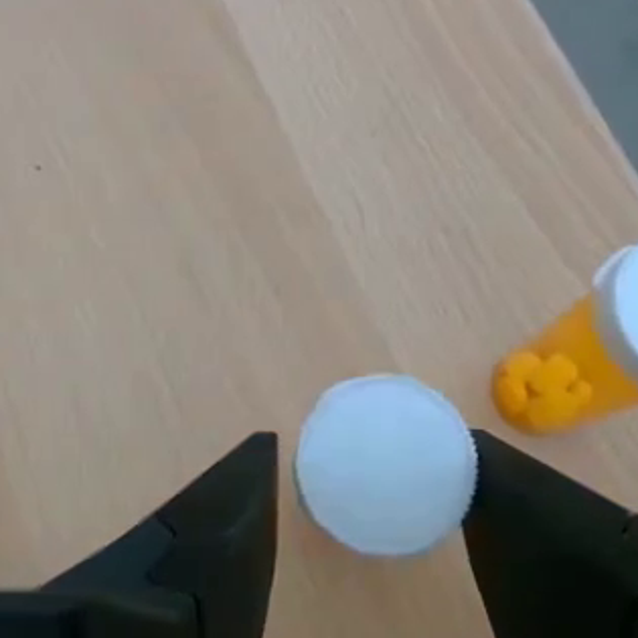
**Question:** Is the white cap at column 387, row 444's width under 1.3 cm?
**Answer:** no

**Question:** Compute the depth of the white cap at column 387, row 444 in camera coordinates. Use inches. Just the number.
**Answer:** 3.7

